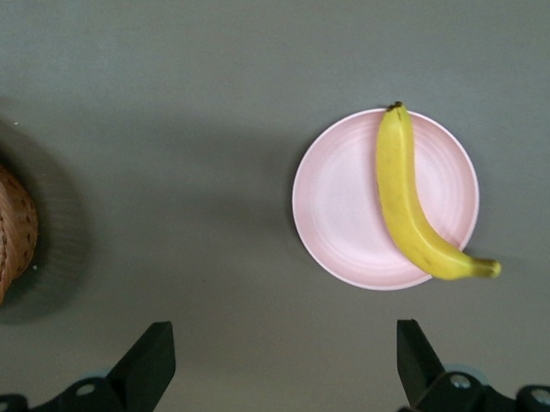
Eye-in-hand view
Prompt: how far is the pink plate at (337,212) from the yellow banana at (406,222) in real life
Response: 3.1 in

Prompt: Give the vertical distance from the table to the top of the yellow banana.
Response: 2.4 in

